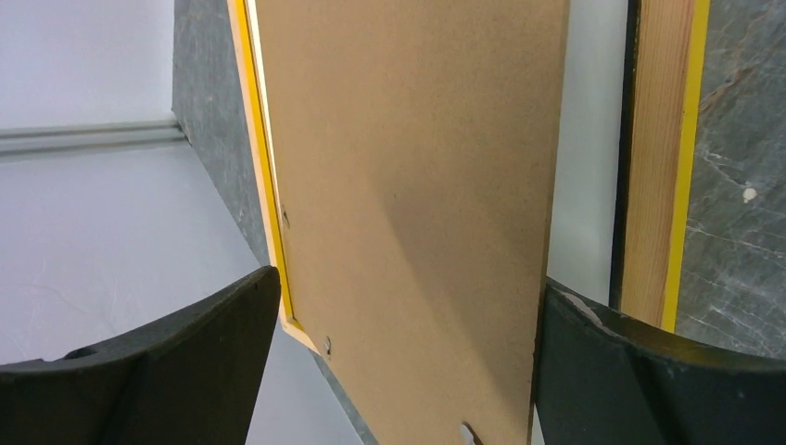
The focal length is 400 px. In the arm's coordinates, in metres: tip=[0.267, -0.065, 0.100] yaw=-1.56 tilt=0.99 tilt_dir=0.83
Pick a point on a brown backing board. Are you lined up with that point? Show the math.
Brown backing board: pixel (411, 285)
Where the gripper would land if lowered straight down: (427, 261)
Offset right in the image ≈ -0.012 m
Offset up in the image ≈ -0.015 m
Image right, in the arm's axes = (cos(yaw), sin(yaw)) = (cos(-1.56), sin(-1.56)) = (0.011, -1.000)
Image up, in the arm's axes = (-sin(yaw), cos(yaw)) = (1.000, 0.011)
Move = offset right × image right + offset up × image up = -0.012 × (0.011, -1.000) + (-0.015) × (1.000, 0.011) = (-0.015, 0.012) m
Goal = tip + move = (0.267, -0.065) + (-0.015, 0.012) = (0.252, -0.053) m
Distance to move = √((-0.015)² + 0.012²) = 0.019 m
Lined up (within 0.02 m)? 0.019 < 0.02, so yes
